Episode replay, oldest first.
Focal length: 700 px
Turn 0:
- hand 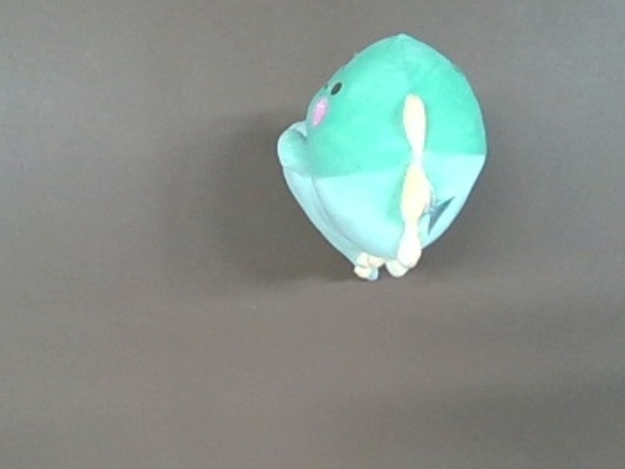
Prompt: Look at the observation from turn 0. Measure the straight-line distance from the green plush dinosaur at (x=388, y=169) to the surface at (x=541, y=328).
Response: About 27.0 cm.

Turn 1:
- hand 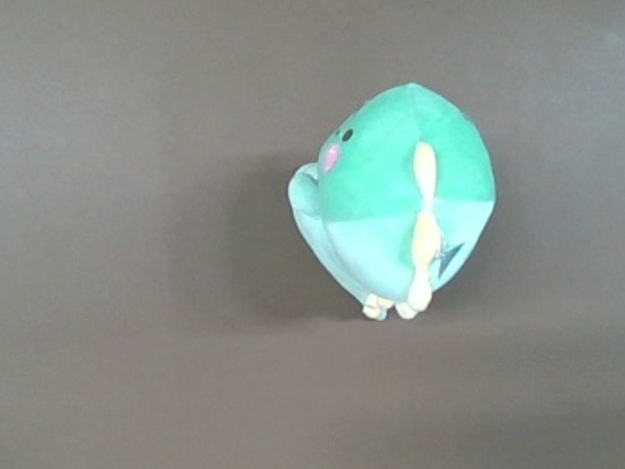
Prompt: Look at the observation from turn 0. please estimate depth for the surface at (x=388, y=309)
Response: 57.6 cm.

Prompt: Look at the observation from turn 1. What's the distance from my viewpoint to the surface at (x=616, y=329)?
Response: 59.0 cm, roughly.

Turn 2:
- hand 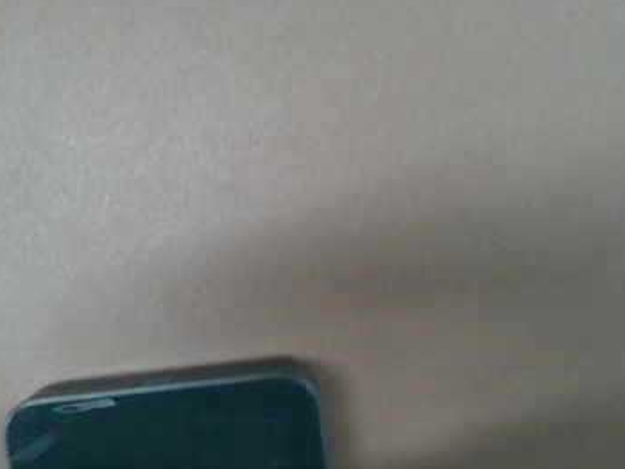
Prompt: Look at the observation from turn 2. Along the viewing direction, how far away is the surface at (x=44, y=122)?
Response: Around 16.3 cm.

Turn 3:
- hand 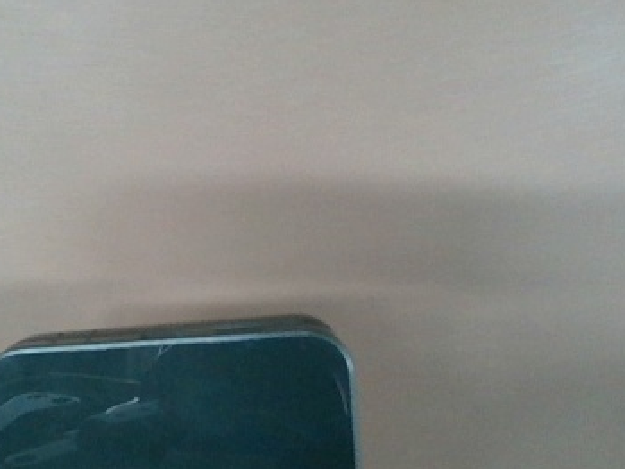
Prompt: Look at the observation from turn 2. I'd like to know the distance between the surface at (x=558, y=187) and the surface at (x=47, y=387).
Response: roughly 13.0 cm

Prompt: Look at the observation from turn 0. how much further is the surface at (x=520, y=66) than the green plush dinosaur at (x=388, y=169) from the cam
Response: Depth difference is 17.9 cm.

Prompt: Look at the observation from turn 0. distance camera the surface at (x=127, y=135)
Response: It's roughly 54.7 cm from the lens.

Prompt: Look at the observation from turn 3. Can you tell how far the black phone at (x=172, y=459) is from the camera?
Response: Roughly 13.3 cm.

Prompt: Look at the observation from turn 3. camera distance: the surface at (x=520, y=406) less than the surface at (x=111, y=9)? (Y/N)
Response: N

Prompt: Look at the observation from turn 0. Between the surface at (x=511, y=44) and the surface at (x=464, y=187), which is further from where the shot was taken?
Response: The surface at (x=511, y=44), I'd say.

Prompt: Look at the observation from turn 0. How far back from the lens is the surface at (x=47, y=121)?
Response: Depth: 54.1 cm.

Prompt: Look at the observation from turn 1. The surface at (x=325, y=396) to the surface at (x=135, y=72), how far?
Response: Somewhere around 30.6 cm.

